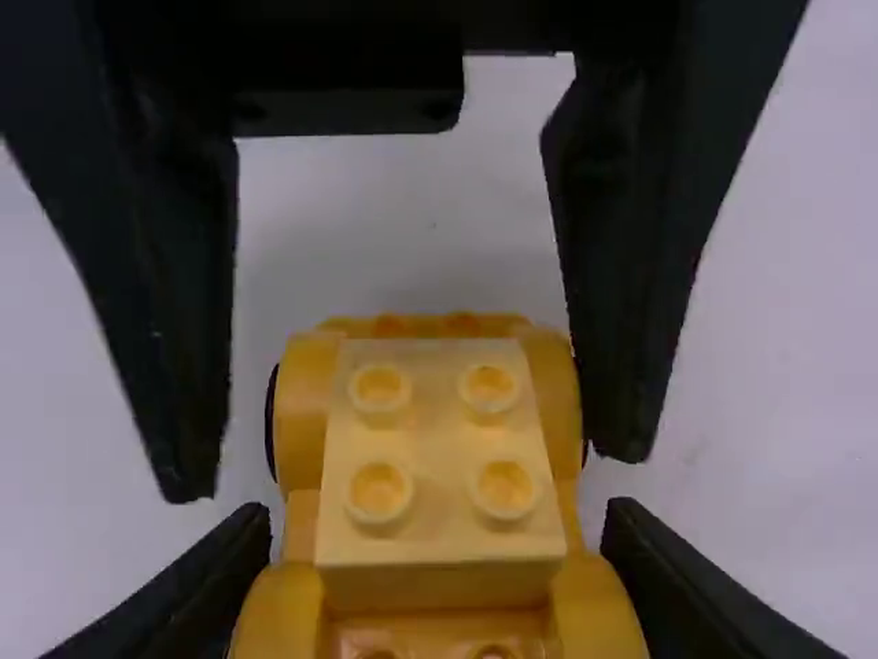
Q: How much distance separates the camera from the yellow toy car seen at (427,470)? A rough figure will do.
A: 77mm
